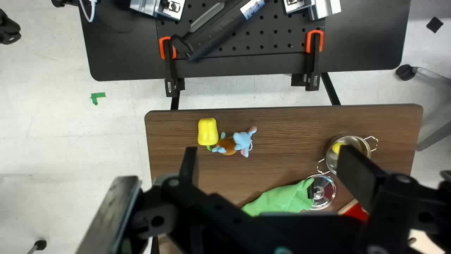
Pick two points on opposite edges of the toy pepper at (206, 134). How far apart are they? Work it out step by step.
True size ≈ 3.9 cm
Edges: (198, 134), (217, 134)
Size in pixels = 217 - 198 = 19 px
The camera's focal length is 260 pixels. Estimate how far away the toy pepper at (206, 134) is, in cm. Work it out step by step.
Depth = focal length · true size / size in pixels = 260 · 3.9 / 19 = 53.4 cm
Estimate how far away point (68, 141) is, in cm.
131.8
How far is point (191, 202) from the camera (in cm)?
9.4
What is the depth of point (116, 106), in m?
1.270
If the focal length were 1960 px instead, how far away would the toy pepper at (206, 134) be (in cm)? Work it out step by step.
Depth = focal length · true size / size in pixels = 1960 · 3.9 / 19 = 402.3 cm
